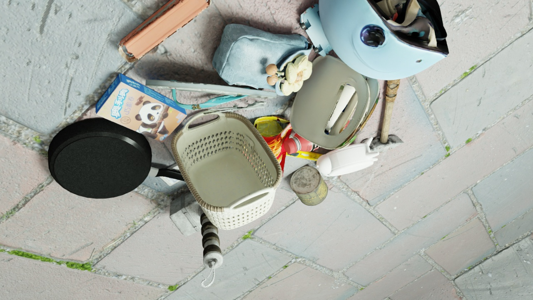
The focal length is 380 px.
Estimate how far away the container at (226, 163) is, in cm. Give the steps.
Edges: (195, 114), (258, 218)
Actual span ≈ 25.7 cm
Span in the image = √((258 - 195)² + (218 - 114)²) = 122 px
Distance = focal length × actual span / span in the image = 380 × 25.7 / 122 = 80.0 cm
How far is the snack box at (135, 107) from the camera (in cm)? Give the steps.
Edges: (105, 92), (176, 128)
Actual span ≈ 15.9 cm
Span in the image = √((176 - 105)² + (128 - 92)²) = 80 px
Distance = focal length × actual span / span in the image = 380 × 15.9 / 80 = 75.5 cm
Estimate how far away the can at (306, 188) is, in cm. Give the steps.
Edges: (297, 169), (321, 202)
Actual span ≈ 11.5 cm
Span in the image = √((321 - 297)² + (202 - 169)²) = 41 px
Distance = focal length × actual span / span in the image = 380 × 11.5 / 41 = 106.6 cm
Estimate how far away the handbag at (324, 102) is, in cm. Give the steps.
Edges: (352, 69), (312, 143)
Actual span ≈ 17.6 cm
Span in the image = √((352 - 312)² + (143 - 69)²) = 84 px
Distance = focal length × actual span / span in the image = 380 × 17.6 / 84 = 79.6 cm
